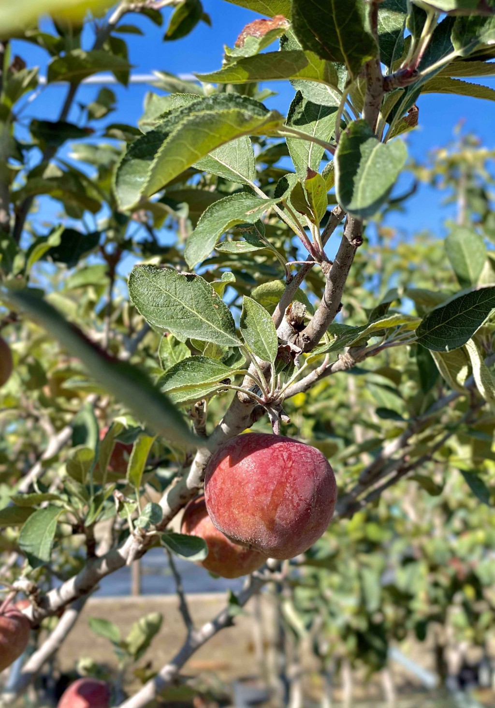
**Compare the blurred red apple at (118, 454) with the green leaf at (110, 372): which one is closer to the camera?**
the green leaf

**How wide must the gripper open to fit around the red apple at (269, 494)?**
around 3.2 inches

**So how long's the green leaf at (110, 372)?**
around 3.3 inches

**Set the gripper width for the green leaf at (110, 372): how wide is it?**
around 2.0 inches

